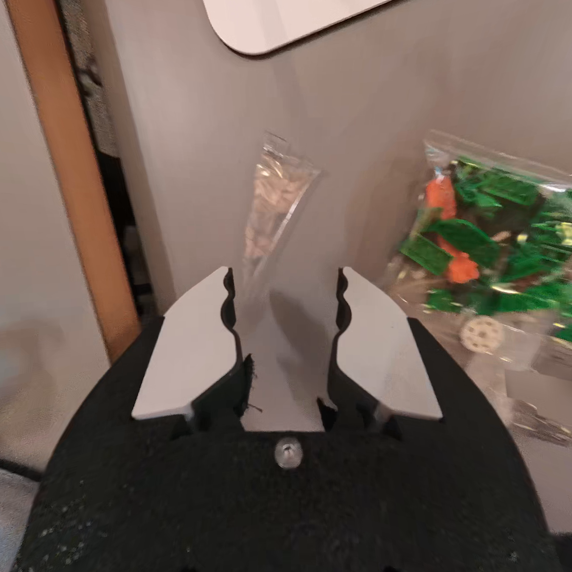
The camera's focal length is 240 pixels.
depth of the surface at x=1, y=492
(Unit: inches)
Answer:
6.0 in
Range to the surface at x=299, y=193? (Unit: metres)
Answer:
0.169 m
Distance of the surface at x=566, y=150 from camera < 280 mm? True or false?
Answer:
true
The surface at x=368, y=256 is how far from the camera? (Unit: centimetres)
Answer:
17.5 cm
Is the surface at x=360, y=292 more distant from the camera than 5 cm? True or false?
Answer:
true
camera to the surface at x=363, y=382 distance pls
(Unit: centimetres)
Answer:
6.8 cm
